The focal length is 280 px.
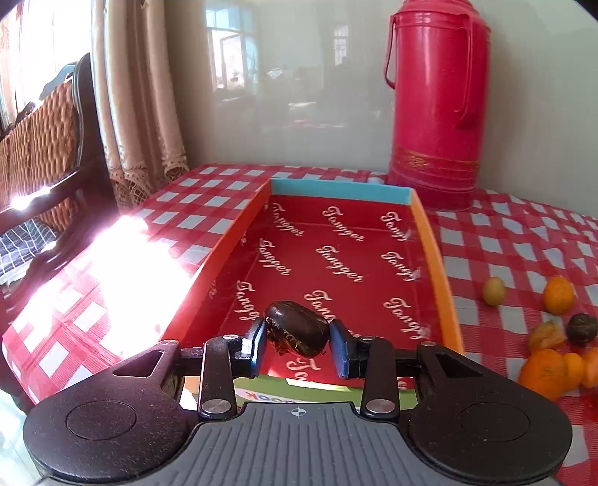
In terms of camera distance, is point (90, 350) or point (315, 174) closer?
point (90, 350)

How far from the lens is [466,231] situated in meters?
0.313

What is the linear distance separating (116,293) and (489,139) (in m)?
0.613

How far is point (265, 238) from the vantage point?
309 millimetres

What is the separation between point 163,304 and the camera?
235mm

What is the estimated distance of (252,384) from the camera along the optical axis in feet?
0.415

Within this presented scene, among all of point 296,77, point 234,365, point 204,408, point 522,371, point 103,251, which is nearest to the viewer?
point 204,408

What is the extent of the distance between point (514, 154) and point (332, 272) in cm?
44.4

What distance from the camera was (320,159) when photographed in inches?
20.78

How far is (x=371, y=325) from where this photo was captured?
0.687 feet

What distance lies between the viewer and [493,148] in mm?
395

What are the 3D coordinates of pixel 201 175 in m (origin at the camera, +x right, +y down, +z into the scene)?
(-0.190, -0.161, 0.508)

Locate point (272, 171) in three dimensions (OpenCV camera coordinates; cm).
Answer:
(-4.8, -16.0, 49.9)

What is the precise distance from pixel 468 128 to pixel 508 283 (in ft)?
0.667

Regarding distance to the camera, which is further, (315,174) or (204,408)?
(315,174)

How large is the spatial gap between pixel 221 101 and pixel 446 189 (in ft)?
1.555

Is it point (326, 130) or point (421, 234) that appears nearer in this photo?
point (421, 234)

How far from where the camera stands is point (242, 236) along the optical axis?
0.829 ft

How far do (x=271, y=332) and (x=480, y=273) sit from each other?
0.236 meters

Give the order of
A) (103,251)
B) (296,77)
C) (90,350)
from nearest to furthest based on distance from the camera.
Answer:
(90,350) → (103,251) → (296,77)

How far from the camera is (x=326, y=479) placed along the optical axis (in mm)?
40

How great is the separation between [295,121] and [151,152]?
1.078 feet

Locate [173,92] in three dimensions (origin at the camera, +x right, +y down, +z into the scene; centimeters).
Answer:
(-27.5, -36.4, 49.2)
